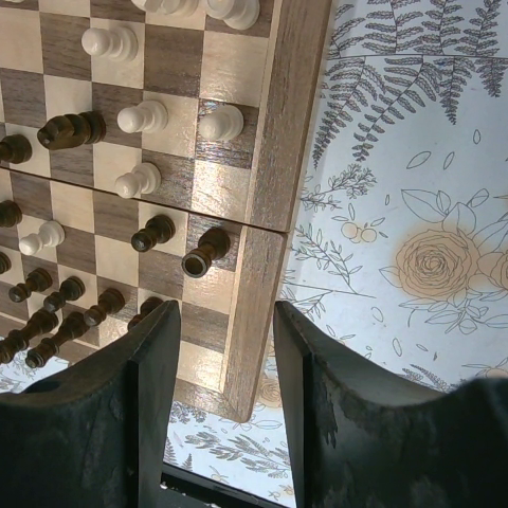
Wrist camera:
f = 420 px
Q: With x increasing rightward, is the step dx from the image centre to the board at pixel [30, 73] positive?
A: No
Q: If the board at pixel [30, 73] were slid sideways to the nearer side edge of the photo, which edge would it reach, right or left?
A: Left
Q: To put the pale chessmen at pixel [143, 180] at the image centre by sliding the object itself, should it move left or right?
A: Right
